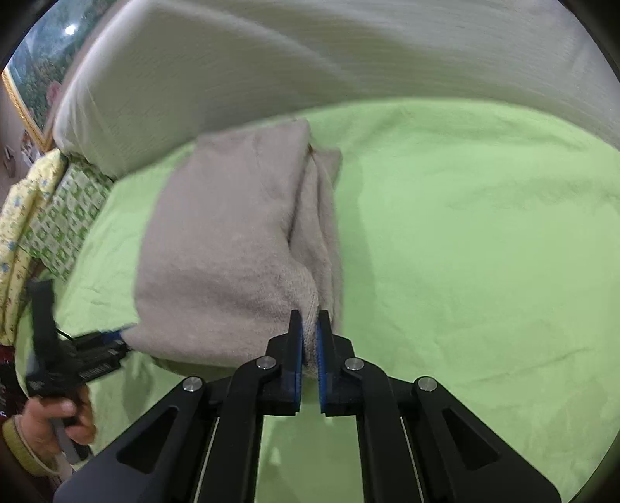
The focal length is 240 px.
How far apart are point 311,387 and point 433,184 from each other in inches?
8.08

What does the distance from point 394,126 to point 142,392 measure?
16.59 inches

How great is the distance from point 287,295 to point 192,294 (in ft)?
0.250

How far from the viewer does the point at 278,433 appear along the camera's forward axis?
144 millimetres

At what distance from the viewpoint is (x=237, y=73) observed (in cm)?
23.4

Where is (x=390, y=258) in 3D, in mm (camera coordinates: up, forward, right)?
(0, 183, 64)

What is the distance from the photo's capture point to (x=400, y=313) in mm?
161

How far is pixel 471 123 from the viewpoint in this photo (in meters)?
0.205

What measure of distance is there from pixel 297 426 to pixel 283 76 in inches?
14.43

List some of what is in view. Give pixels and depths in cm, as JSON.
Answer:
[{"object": "striped white bolster", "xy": [271, 69], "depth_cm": 23.0}, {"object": "sweater", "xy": [228, 247], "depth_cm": 16.2}]

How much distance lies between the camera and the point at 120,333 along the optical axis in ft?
0.521

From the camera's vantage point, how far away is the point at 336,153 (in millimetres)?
247

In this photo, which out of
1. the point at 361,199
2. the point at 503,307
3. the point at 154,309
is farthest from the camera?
the point at 361,199

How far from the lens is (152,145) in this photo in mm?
341

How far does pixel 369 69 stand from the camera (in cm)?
21.6

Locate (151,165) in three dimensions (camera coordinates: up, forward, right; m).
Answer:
(0.186, 0.377, -0.316)

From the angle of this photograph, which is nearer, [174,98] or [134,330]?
[134,330]

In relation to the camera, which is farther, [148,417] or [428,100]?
[428,100]
